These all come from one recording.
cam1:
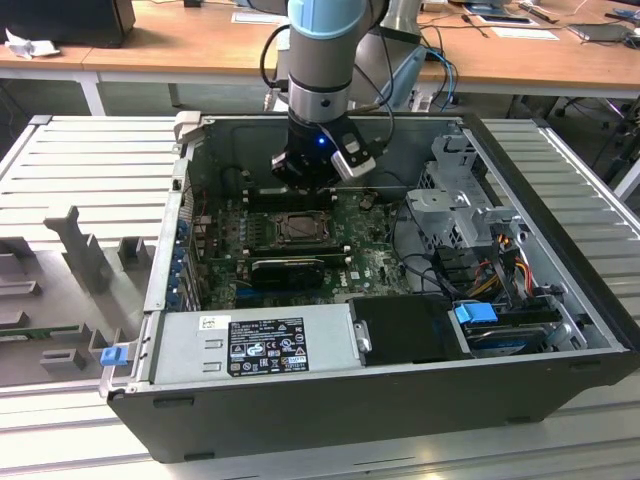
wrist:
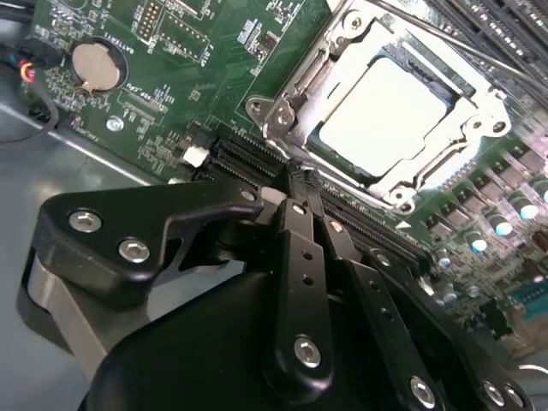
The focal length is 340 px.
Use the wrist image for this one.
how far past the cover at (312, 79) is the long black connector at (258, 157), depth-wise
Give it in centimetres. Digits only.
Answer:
2.9
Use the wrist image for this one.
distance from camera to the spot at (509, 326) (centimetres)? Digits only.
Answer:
20.1
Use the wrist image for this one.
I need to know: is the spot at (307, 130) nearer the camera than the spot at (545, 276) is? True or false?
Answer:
true
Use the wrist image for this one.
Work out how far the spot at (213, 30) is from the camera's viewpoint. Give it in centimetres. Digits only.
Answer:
13.7
